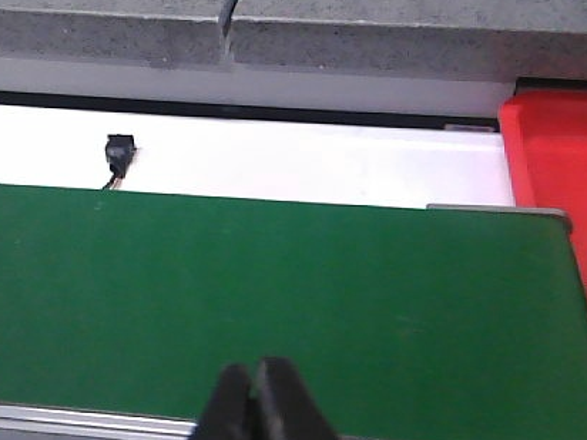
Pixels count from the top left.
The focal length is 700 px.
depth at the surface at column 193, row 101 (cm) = 59.3
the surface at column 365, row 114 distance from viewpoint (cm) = 58.8
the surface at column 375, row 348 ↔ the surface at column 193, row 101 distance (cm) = 32.8
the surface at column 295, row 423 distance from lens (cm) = 9.0
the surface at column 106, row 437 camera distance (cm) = 31.7
